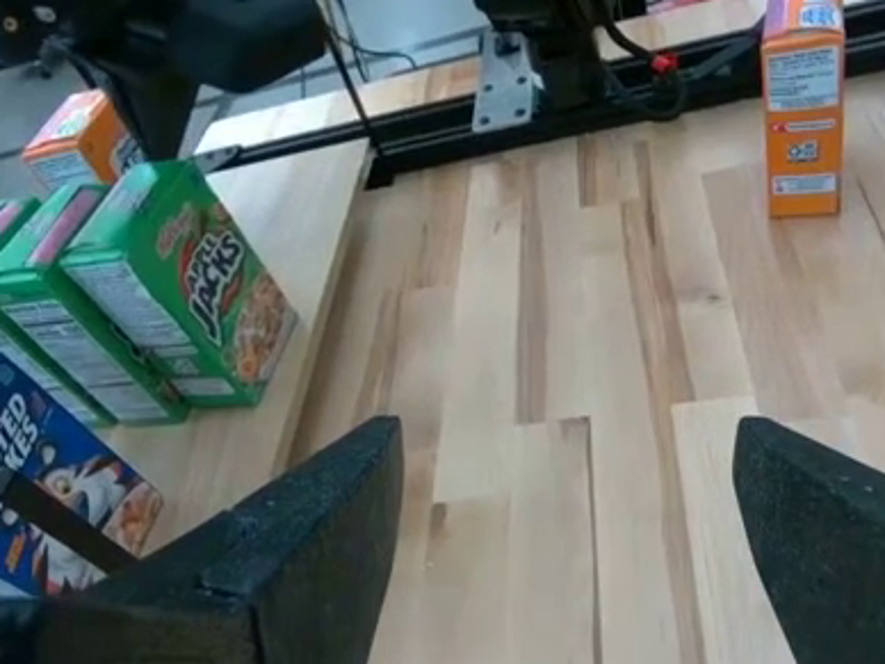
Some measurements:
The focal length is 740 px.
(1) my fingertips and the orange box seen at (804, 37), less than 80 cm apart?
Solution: yep
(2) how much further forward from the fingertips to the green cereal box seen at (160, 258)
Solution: 24.6 cm
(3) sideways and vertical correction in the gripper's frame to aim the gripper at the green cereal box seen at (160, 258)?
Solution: left: 17.6 cm / down: 3.8 cm
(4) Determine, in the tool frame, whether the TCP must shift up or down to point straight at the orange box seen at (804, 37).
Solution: up
